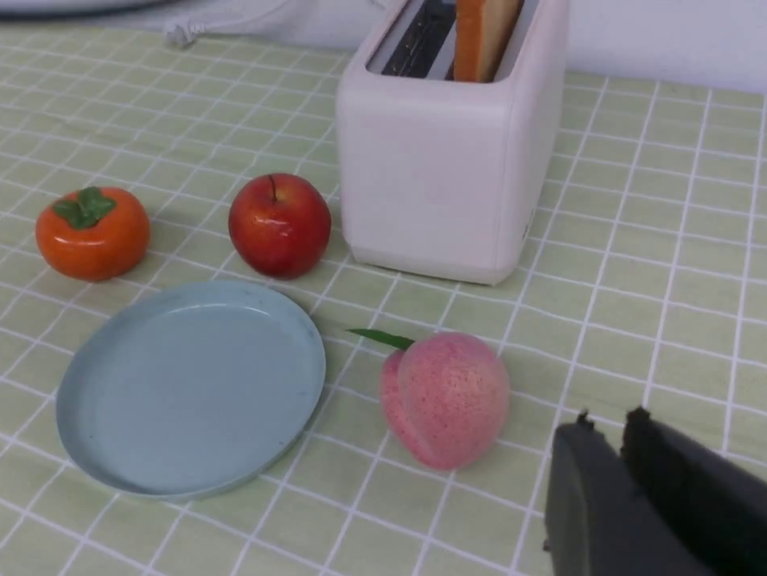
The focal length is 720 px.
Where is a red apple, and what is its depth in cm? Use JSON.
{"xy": [279, 217], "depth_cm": 53.7}
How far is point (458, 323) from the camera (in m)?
0.528
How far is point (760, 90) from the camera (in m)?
0.687
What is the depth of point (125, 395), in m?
0.515
